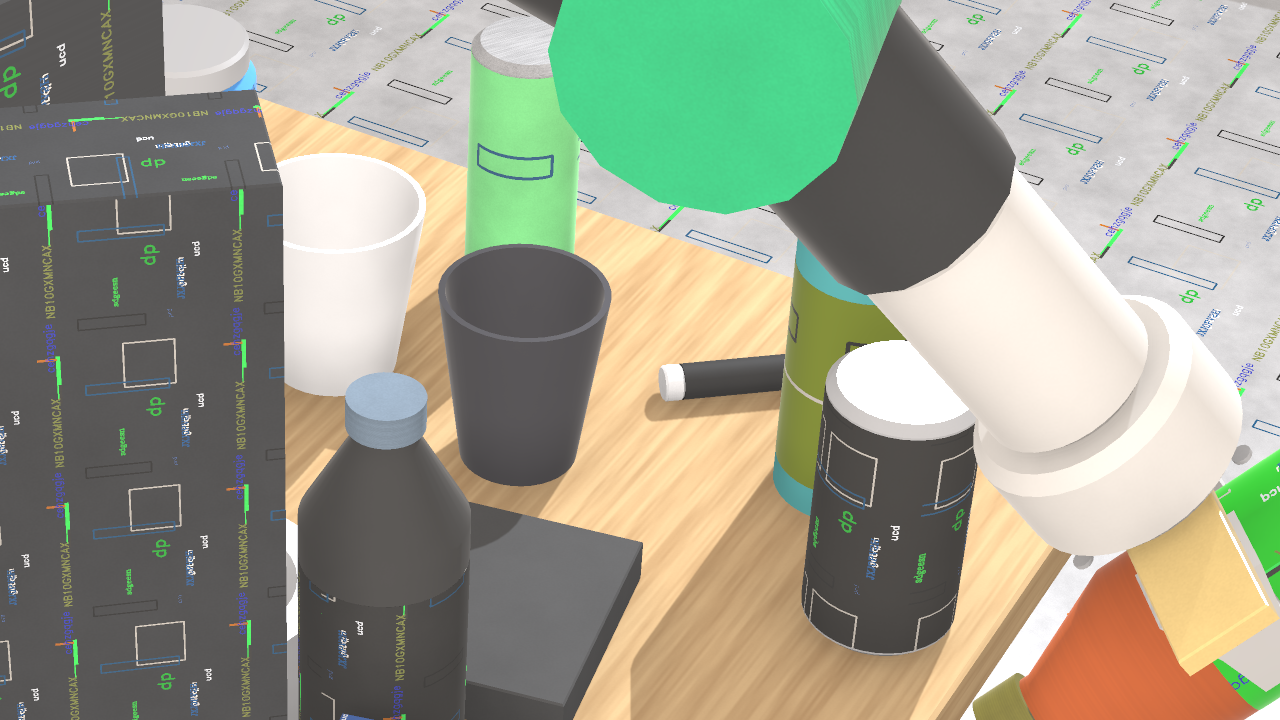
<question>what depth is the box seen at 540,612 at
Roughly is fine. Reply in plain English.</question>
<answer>4 feet or so.</answer>
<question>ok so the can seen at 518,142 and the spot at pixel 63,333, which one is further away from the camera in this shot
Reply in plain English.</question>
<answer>The can seen at 518,142 sits farther back.</answer>
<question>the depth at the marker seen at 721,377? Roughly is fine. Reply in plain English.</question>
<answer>That's 5 feet.</answer>
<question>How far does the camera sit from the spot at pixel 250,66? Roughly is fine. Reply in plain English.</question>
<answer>Depth: 5 feet.</answer>
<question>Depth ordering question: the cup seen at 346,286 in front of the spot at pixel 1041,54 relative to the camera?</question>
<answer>yes</answer>
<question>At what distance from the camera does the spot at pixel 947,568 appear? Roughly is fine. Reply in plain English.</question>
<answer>4 feet or so.</answer>
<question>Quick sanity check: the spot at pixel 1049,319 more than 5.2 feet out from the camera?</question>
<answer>no</answer>
